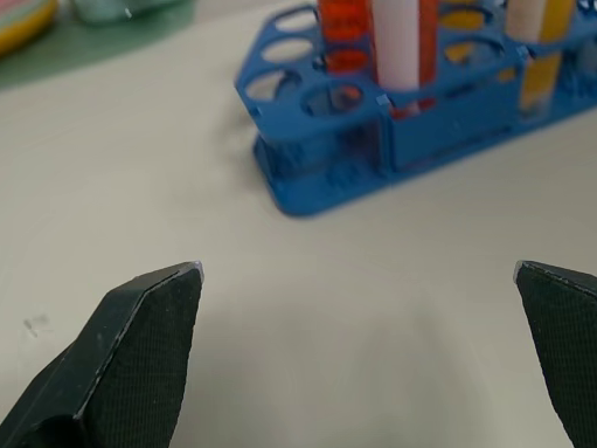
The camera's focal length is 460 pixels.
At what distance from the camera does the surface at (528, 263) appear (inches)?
~3.8 inches
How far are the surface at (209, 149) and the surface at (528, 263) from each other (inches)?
~7.9 inches
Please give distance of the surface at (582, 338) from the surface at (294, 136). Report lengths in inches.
~5.2 inches
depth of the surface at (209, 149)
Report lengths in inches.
~10.4 inches
